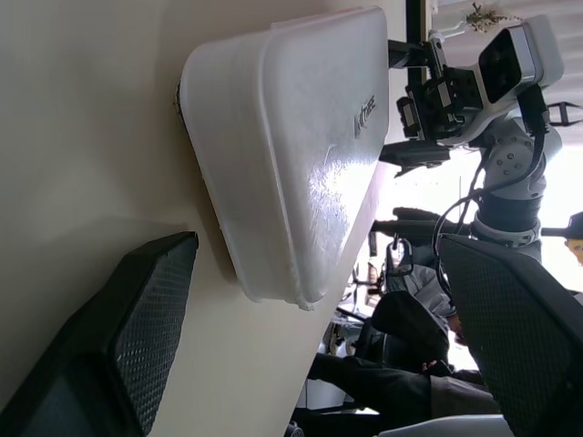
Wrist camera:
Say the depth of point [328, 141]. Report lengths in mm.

The depth is 109 mm.

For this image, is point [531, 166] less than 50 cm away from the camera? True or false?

true

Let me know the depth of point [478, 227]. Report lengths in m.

0.359 m.

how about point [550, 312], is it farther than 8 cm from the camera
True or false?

false

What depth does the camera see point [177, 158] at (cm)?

Approximately 9.7 cm.

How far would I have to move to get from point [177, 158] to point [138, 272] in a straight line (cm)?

Around 3.9 cm, point to point.

